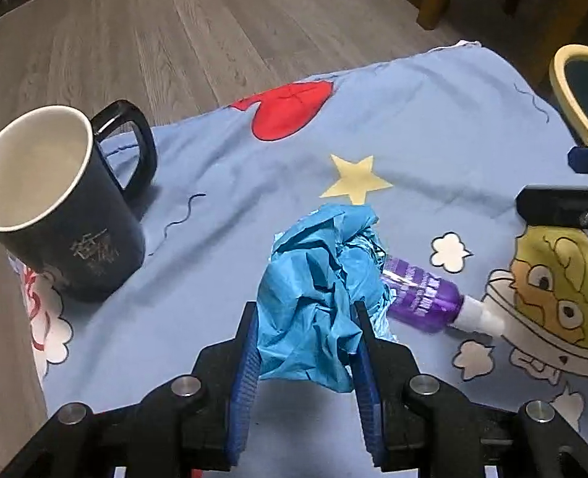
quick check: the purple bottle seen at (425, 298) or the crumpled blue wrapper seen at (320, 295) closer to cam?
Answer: The crumpled blue wrapper
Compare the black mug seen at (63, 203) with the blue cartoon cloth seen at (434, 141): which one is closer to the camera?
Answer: The black mug
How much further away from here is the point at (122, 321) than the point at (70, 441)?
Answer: 17.5 centimeters
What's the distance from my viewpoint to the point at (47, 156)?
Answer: 18.2 centimeters
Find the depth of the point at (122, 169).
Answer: 27.9 centimeters
